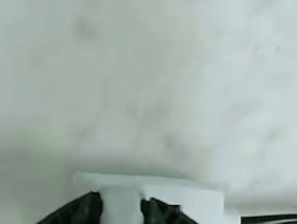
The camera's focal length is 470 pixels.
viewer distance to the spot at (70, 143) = 15.6 centimetres
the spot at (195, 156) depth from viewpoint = 16.3 centimetres
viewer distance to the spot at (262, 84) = 16.9 centimetres
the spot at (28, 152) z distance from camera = 15.3 centimetres
